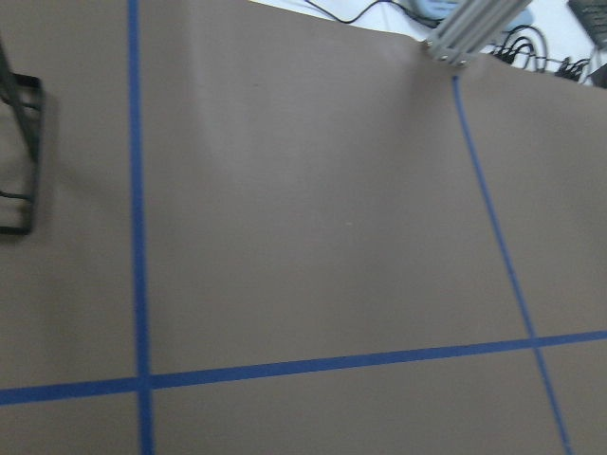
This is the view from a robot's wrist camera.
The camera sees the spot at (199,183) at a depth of 39.7 centimeters.
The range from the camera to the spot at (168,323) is 34.7 centimeters.
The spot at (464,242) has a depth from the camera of 48.4 centimeters.
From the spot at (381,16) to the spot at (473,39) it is 23.9 centimeters.
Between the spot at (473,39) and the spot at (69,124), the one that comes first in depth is the spot at (69,124).
